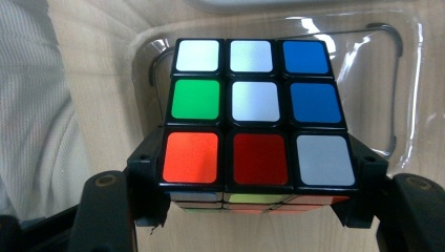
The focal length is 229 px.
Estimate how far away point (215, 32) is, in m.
0.147
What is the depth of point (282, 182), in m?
0.066
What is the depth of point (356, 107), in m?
0.164
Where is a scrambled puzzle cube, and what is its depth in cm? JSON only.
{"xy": [254, 113], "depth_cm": 7.5}
